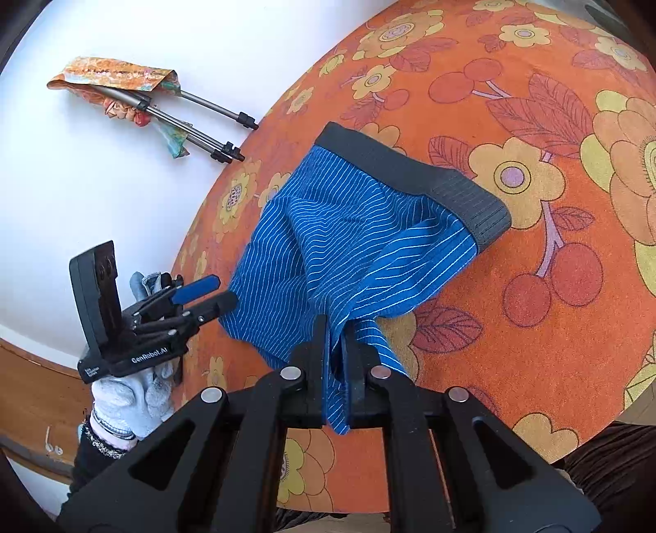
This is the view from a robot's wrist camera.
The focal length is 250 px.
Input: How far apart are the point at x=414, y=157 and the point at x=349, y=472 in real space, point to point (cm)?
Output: Approx. 24.8 cm
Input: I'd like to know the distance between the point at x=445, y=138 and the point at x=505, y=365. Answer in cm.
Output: Approx. 16.5 cm
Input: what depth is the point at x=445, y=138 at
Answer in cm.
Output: Approx. 16.8 cm
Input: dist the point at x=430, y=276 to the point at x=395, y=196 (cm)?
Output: Approx. 7.2 cm
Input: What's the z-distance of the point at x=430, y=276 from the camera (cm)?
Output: Approx. 12.3 cm
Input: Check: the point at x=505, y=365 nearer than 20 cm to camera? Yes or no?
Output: Yes
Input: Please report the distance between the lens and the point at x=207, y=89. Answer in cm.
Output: Approx. 39.9 cm
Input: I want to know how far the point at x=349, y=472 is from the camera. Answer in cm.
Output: Approx. 13.5 cm
